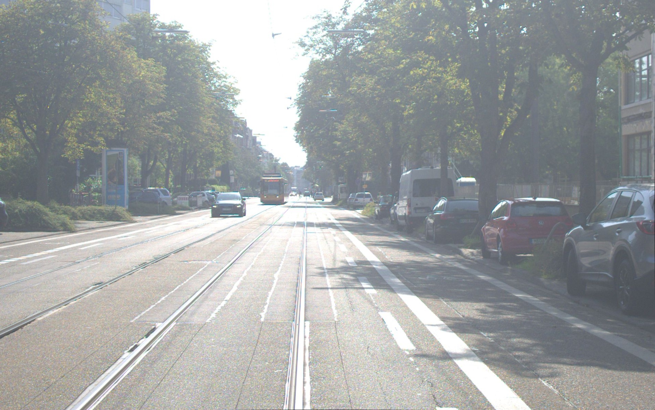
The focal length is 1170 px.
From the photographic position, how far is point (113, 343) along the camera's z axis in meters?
11.2

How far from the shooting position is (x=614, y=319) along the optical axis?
14688 mm

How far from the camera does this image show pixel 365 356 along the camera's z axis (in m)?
10.4

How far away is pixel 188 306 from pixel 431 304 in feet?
10.4

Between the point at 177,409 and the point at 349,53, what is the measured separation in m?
53.5

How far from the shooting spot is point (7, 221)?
37891mm

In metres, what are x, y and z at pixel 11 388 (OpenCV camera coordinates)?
(-2.29, 1.36, 8.53)

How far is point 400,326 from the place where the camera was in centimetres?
1305

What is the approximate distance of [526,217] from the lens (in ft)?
81.7

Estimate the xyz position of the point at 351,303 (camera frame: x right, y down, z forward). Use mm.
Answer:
(344, 1334, 15355)

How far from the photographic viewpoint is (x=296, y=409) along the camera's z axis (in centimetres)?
809

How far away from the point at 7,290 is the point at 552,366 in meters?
9.22

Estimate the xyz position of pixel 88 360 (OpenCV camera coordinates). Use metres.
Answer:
(-2.05, 1.37, 10.14)

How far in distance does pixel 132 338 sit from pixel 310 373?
285 cm

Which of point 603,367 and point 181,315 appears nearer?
point 603,367

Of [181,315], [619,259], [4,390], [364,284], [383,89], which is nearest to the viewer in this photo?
[4,390]

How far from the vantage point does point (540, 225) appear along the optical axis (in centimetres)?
2479

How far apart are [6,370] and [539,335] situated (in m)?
5.60

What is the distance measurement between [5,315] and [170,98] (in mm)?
59067

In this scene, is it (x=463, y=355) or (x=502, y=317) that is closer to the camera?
(x=463, y=355)

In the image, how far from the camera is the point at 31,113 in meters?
54.1

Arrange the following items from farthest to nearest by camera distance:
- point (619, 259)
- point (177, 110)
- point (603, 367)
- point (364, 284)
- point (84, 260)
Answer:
point (177, 110) > point (84, 260) > point (364, 284) > point (619, 259) > point (603, 367)

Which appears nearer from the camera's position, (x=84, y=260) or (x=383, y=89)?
(x=84, y=260)
